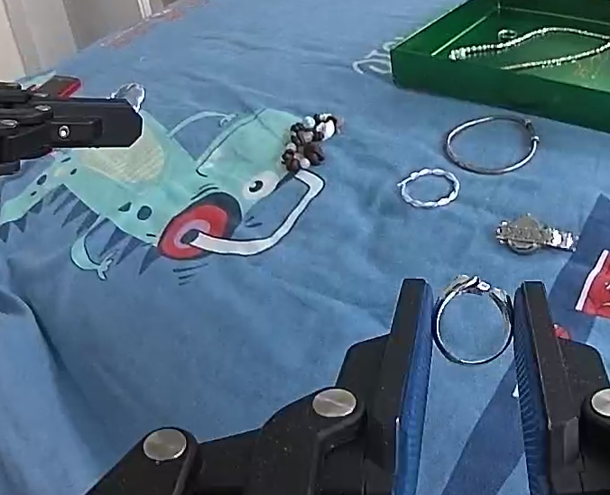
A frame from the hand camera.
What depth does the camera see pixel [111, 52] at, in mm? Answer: 791
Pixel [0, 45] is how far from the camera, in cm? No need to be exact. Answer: 131
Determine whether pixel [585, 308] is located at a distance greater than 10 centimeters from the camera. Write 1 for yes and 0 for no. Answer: 1
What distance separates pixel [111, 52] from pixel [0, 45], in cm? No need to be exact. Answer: 79
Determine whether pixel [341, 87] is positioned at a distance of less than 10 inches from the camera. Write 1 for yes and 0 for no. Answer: 0
